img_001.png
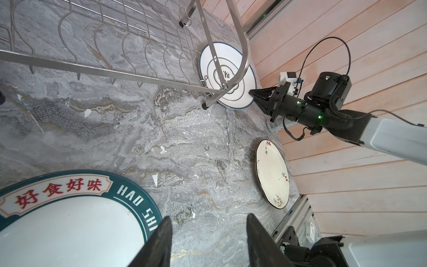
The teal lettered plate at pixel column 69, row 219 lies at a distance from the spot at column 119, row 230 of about 56 millimetres.
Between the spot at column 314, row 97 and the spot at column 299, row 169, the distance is 378 millimetres.
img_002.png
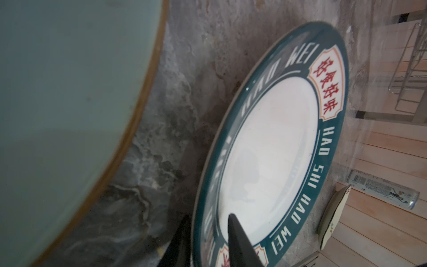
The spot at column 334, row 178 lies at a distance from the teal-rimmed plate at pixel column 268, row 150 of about 367 millimetres.
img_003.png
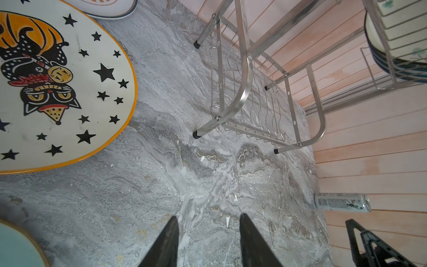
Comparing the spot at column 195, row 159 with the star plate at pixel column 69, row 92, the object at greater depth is the spot at column 195, row 159.
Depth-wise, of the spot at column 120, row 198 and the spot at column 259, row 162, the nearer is the spot at column 120, row 198.
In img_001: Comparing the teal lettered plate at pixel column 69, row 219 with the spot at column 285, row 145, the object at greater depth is the spot at column 285, row 145.
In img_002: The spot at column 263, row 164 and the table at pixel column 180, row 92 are 84 millimetres apart.
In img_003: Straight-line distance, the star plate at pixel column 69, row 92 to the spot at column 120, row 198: 150 millimetres.
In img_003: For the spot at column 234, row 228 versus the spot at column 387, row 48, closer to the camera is the spot at column 387, row 48.
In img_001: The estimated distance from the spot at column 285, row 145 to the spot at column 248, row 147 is 317 millimetres.
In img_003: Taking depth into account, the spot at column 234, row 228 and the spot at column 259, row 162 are 183 millimetres apart.
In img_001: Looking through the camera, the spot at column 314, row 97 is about 374 millimetres away.
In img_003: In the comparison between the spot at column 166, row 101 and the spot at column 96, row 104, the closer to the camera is the spot at column 96, row 104.
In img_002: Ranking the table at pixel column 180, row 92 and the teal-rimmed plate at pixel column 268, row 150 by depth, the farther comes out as the teal-rimmed plate.
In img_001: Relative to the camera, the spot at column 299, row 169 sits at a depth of 649 millimetres.
